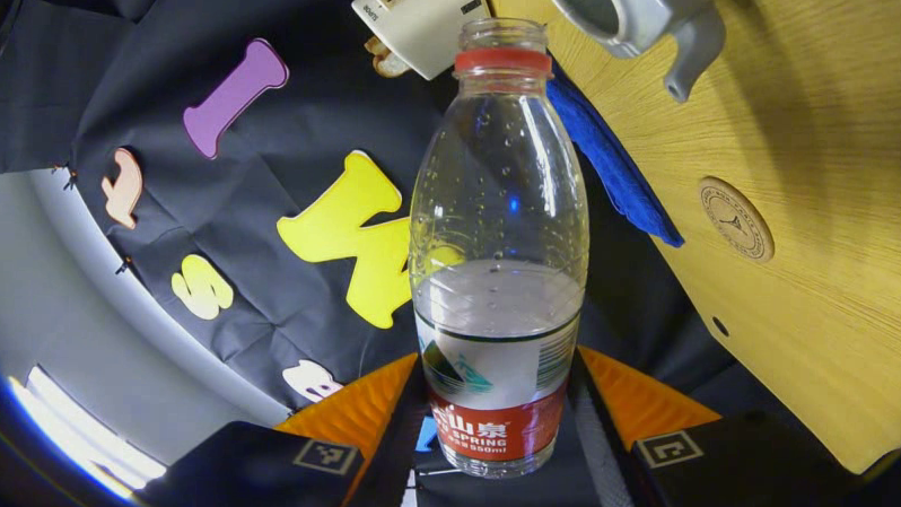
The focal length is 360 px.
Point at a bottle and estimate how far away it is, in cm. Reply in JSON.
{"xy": [499, 200], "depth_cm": 9.4}
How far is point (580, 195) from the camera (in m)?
0.105
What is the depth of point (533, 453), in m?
0.109
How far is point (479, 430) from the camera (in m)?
0.102
